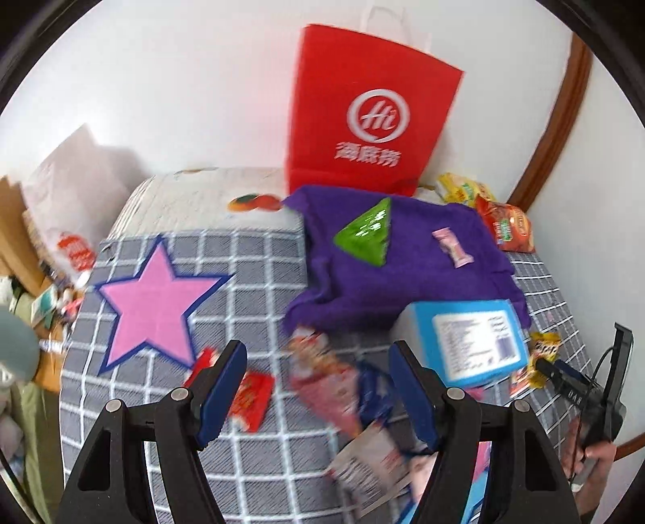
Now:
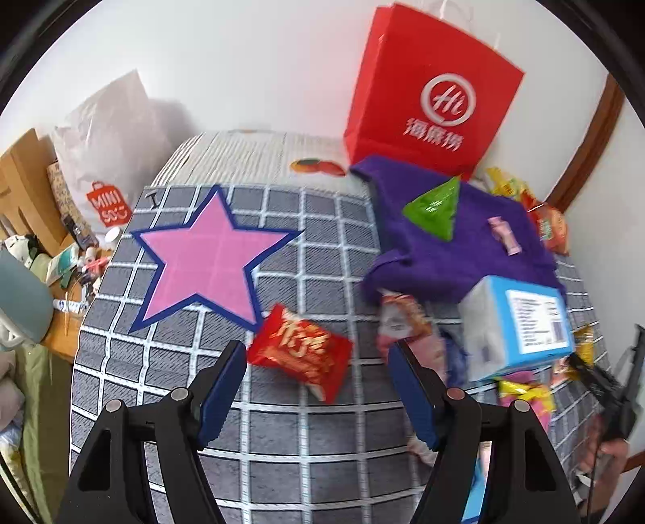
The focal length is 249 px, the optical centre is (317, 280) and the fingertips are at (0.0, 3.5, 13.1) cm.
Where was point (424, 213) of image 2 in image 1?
[355, 240]
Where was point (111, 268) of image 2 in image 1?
[80, 320]
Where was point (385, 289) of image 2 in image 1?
[300, 327]
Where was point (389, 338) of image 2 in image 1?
[299, 376]
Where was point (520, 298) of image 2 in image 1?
[452, 322]
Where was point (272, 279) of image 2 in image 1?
[205, 324]
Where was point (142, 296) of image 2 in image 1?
[105, 344]
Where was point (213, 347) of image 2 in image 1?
[161, 385]
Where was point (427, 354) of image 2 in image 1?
[333, 392]
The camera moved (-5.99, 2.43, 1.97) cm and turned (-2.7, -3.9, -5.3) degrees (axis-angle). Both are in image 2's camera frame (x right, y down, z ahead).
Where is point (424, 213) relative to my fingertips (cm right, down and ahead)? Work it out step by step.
Match in image 1: (355, 240)
Lens distortion: too large to triangulate
Depth by eye ≈ 27.8 cm
Right of the camera ≈ 13.2 cm
Down from the camera ≈ -8.2 cm
Offset = (right, down, depth) - fingertips = (13.2, -8.2, 27.8) - (0.0, 3.5, 13.1) = (13.2, -11.7, 14.7) cm
Would the fingertips close on that exact spot? no
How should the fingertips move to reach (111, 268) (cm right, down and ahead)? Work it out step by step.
Match in image 1: (80, 320)
Lens distortion: too large to triangulate
Depth by eye ≈ 19.2 cm
Right of the camera ≈ -21.5 cm
Down from the camera ≈ -1.2 cm
Offset = (right, down, depth) - fingertips = (-21.5, -1.2, 19.2) - (0.0, 3.5, 13.1) = (-21.5, -4.7, 6.1) cm
Would the fingertips close on that exact spot? no
